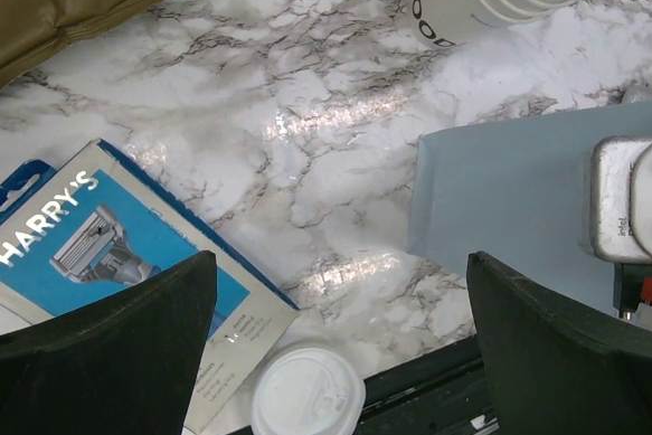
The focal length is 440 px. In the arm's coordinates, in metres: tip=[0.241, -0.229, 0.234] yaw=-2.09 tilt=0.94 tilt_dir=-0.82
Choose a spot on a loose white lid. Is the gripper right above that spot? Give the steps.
Loose white lid: at (309, 403)
Spot straight below the gripper: (253, 231)
Error right in the image ≈ 0.043 m
Error up in the image ≈ -0.141 m
Image right, in the arm's axes = (cos(yaw), sin(yaw)) = (cos(-2.09), sin(-2.09)) = (-0.496, -0.868)
Image up, in the arm's axes = (-sin(yaw), cos(yaw)) = (0.868, -0.496)
Move = error right × image right + error up × image up = 0.043 × (-0.496, -0.868) + (-0.141) × (0.868, -0.496) = (-0.144, 0.033) m
Target = tip + move = (0.241, -0.229) + (-0.144, 0.033) = (0.097, -0.196) m
Length of the move = √((-0.144)² + 0.033²) = 0.148 m
Lined up (within 0.02 m)? 0.148 ≥ 0.02, so no
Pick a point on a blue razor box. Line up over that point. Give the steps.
Blue razor box: at (112, 257)
Spot straight below the gripper: (253, 231)
Error right in the image ≈ -0.098 m
Error up in the image ≈ -0.014 m
Image right, in the arm's axes = (cos(yaw), sin(yaw)) = (cos(-2.09), sin(-2.09)) = (-0.496, -0.868)
Image up, in the arm's axes = (-sin(yaw), cos(yaw)) = (0.868, -0.496)
Move = error right × image right + error up × image up = -0.098 × (-0.496, -0.868) + (-0.014) × (0.868, -0.496) = (0.036, 0.092) m
Target = tip + move = (0.241, -0.229) + (0.036, 0.092) = (0.277, -0.137) m
Length of the move = √(0.036² + 0.092²) = 0.099 m
Lined up before the move (within 0.02 m)? 0.099 ≥ 0.02, so no
